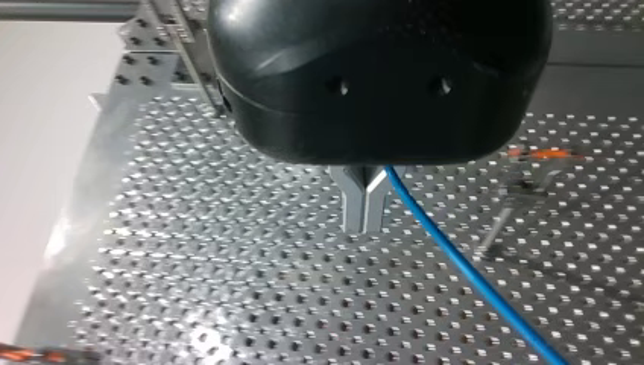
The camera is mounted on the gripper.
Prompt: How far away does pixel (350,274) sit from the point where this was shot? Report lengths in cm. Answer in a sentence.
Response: Along the camera's viewing axis, pixel (350,274) is 41.4 cm out.

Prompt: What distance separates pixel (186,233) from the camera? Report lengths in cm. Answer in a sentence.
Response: In camera coordinates, pixel (186,233) has a depth of 44.6 cm.

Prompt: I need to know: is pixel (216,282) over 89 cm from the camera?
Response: No

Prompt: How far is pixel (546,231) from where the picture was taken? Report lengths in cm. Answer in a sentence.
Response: Measured from the camera, pixel (546,231) is 41.7 cm away.

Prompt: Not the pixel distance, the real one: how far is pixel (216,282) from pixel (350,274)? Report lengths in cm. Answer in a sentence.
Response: Between pixel (216,282) and pixel (350,274), the distance is 12.2 cm.

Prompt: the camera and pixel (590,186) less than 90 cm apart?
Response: Yes

